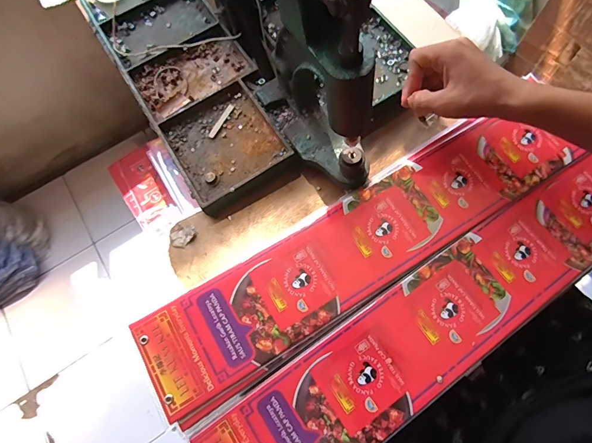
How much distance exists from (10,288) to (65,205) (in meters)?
0.325

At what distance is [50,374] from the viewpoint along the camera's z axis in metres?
1.226

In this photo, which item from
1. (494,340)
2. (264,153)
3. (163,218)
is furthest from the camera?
(163,218)

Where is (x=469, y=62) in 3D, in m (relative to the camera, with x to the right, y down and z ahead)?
(0.178, -0.163, 0.355)

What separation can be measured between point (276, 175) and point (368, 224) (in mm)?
141

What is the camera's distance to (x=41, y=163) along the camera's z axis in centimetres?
147.6

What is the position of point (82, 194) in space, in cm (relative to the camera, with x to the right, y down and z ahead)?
(-79.2, -10.1, 147.8)

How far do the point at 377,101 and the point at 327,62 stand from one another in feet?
0.741

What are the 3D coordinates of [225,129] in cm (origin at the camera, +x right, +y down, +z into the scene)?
(-9.1, -12.3, 50.1)

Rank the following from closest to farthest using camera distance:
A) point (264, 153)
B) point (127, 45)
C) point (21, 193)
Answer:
point (264, 153) < point (127, 45) < point (21, 193)

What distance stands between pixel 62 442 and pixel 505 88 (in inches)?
56.66

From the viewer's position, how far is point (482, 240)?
1.313ft

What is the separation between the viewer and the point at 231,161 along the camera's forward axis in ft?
1.580

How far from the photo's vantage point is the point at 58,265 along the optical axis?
1.353 meters

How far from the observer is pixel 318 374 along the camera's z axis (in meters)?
0.374

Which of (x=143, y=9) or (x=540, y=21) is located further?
(x=540, y=21)

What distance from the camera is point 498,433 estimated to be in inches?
15.47

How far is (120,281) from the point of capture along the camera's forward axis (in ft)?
4.192

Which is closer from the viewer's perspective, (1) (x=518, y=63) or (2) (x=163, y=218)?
(2) (x=163, y=218)

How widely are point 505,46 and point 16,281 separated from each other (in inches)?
74.35

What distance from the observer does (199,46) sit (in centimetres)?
55.6

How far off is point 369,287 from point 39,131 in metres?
1.393

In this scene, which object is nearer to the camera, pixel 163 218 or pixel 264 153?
pixel 264 153
